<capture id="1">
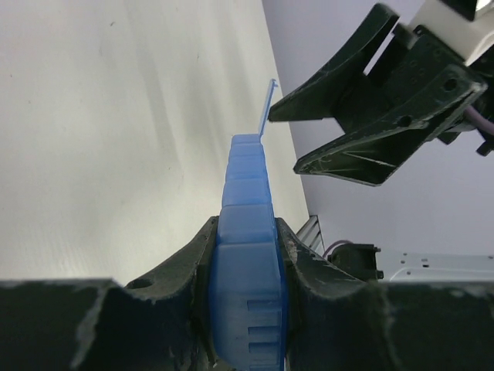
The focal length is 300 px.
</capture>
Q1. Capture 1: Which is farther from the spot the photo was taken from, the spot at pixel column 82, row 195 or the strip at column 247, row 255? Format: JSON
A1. {"estimate": "spot at pixel column 82, row 195"}

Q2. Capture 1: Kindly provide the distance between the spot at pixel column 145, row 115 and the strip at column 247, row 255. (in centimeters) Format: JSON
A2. {"estimate_cm": 22.5}

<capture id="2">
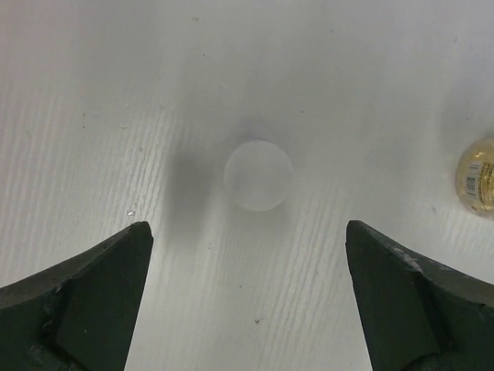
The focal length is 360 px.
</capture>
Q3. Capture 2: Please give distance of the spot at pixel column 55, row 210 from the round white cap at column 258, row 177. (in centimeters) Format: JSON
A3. {"estimate_cm": 11.7}

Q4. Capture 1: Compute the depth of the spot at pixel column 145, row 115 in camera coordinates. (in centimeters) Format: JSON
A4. {"estimate_cm": 28.2}

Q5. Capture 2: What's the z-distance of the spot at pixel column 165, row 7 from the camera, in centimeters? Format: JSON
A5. {"estimate_cm": 19.2}

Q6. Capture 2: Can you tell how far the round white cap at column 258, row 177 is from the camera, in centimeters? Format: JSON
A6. {"estimate_cm": 20.6}

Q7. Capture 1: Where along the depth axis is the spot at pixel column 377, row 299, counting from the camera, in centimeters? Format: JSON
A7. {"estimate_cm": 3.4}

